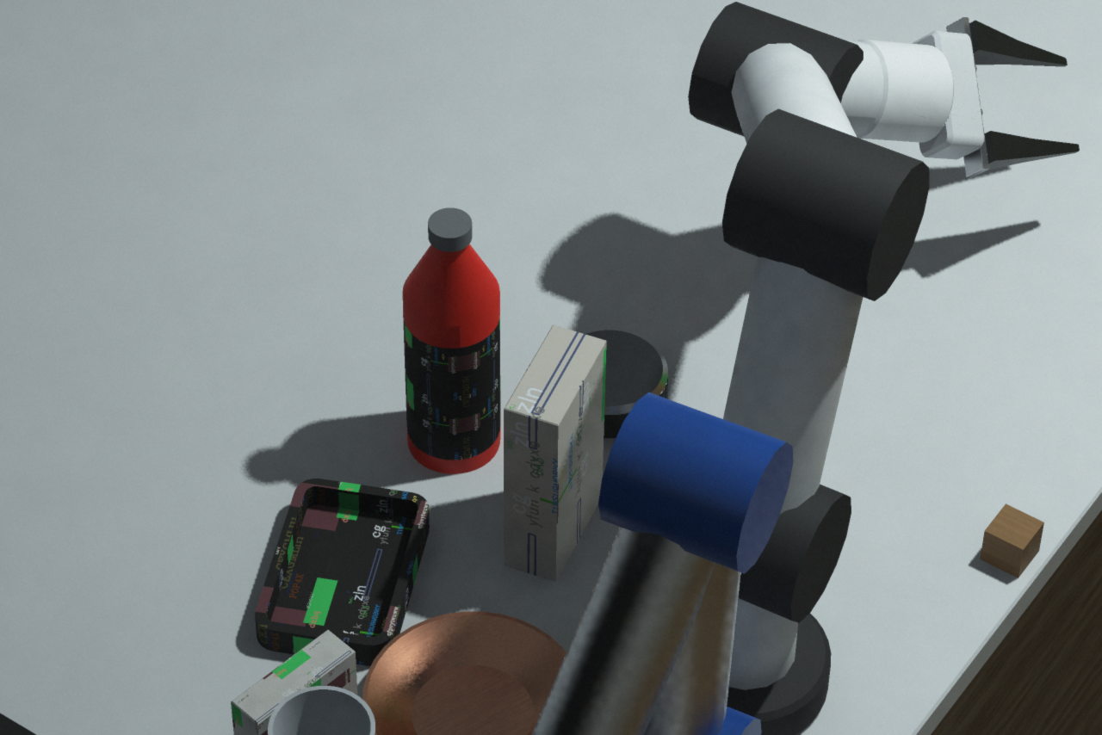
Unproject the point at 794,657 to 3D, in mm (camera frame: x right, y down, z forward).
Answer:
(163, 194, 2191)

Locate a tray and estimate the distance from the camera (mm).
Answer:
(343,567), 2290 mm

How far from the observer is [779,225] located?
1.960 metres

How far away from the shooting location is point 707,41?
2329 millimetres

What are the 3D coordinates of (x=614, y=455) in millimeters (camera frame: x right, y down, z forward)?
(36, 50, 1851)

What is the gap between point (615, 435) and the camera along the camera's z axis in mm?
2372

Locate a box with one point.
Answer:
(554, 452)

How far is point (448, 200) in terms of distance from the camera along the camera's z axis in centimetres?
255.5

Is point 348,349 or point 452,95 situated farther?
point 452,95

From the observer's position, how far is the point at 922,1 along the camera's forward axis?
2.728m

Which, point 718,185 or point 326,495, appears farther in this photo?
point 718,185

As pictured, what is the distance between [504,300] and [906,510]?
1.170 ft

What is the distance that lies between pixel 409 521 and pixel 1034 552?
441mm

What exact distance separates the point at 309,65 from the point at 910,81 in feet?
1.786

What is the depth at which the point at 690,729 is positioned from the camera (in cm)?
197.9

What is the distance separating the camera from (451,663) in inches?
87.71

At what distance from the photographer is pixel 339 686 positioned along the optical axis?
2.157m

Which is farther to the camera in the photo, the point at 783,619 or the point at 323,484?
the point at 323,484

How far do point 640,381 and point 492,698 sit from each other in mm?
288
